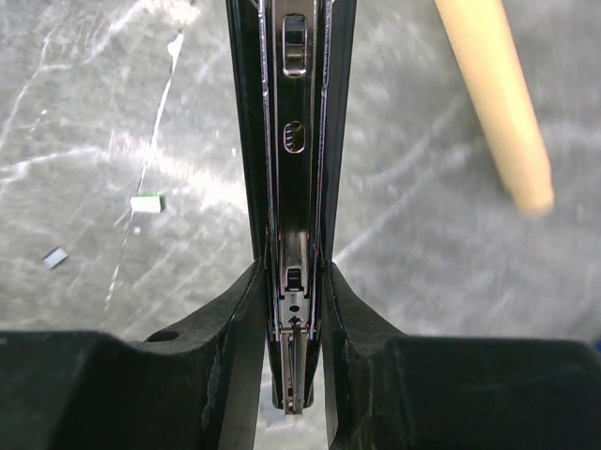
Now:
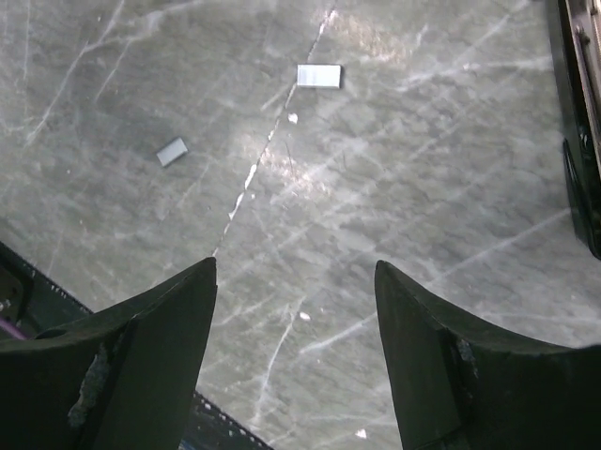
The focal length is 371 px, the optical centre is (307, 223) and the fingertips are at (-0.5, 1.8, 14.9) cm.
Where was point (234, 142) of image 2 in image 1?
[100, 248]
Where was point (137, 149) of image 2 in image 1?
[27, 257]
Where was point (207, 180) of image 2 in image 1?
[85, 275]
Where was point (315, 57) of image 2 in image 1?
[143, 190]
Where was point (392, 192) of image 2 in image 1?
[212, 273]
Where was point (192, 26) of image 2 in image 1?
[53, 171]
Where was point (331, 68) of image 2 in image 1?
[154, 199]
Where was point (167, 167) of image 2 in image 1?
[54, 268]
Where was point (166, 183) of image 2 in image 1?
[55, 279]
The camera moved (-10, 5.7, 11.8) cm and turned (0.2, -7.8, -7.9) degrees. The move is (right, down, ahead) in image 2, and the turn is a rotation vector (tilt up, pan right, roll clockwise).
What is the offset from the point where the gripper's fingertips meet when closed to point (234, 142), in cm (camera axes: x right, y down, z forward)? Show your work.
Same point in image 1: (100, 248)
Lens distortion: small
Corrected for the turn = (100, 248) rotated by (-0.2, 7.8, 7.9) degrees = (160, 224)
Shift in y = 224 - 142 = 82 px
Pixels from centre = 224 - 223 = 1 px
Depth = (focal length × move down - pixels from centre × move ahead) / shift = (371 × 5.7 - 1 × 11.8) / 82 = (2114.7 - 11.8) / 82 = 2102.9 / 82 = 25.6 cm
Right of the camera = (x - centre x) × depth / focal length = (234 - 307) × 25.6 / 371 = -5.0 cm
Down from the camera = (y - centre y) × depth / focal length = (142 - 223) × 25.6 / 371 = -5.6 cm
Offset = (right, down, depth) - fingertips = (-5.0, -5.6, 25.6) - (-0.5, 1.8, 14.9) = (-4.5, -7.4, 10.7) cm
Between the fingers? no
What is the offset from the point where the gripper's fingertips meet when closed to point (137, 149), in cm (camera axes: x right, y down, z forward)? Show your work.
Same point in image 1: (27, 257)
Lens distortion: small
Corrected for the turn = (27, 257) rotated by (-0.2, 7.8, 7.9) degrees = (97, 223)
Shift in y = 223 - 149 = 74 px
Pixels from centre = 223 - 223 = 0 px
Depth = (focal length × move down - pixels from centre × move ahead) / shift = (371 × 5.7 - 0 × 11.8) / 74 = (2114.7 - 0) / 74 = 2114.7 / 74 = 28.6 cm
Right of the camera = (x - centre x) × depth / focal length = (137 - 307) × 28.6 / 371 = -13.1 cm
Down from the camera = (y - centre y) × depth / focal length = (149 - 223) × 28.6 / 371 = -5.7 cm
Offset = (right, down, depth) - fingertips = (-13.1, -5.7, 28.6) - (-0.5, 1.8, 14.9) = (-12.6, -7.5, 13.7) cm
Between the fingers? no
